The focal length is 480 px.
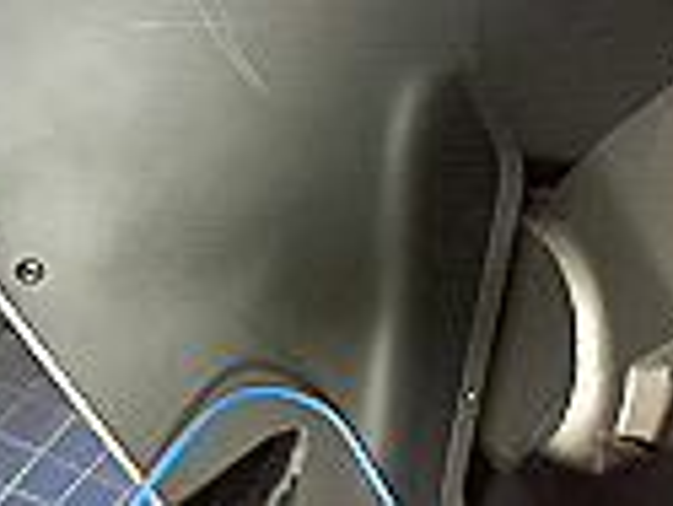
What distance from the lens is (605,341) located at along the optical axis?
15.4cm

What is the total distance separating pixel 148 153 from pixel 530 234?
150 mm

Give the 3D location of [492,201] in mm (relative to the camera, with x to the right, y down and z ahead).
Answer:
(60, -20, 183)

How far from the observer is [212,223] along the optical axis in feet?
0.652

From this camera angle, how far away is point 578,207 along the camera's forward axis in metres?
0.171

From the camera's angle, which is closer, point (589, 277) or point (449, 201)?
point (589, 277)

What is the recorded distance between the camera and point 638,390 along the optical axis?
0.485 feet

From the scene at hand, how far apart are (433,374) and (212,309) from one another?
3.87 inches

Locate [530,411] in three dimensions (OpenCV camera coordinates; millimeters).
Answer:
(75, 61, 179)

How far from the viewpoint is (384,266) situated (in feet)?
0.705

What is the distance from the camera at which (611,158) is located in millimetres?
160

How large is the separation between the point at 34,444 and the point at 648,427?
0.570 metres

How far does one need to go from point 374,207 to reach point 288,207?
3.7 centimetres

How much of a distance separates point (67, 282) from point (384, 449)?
0.152 meters

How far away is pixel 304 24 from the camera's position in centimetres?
19.9

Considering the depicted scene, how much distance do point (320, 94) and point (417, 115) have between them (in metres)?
0.042

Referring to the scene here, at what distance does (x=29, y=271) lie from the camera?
18.5 cm

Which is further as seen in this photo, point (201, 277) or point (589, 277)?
point (201, 277)

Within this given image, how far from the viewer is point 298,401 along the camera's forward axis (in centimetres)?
21.5

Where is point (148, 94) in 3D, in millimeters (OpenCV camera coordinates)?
(-71, -60, 188)
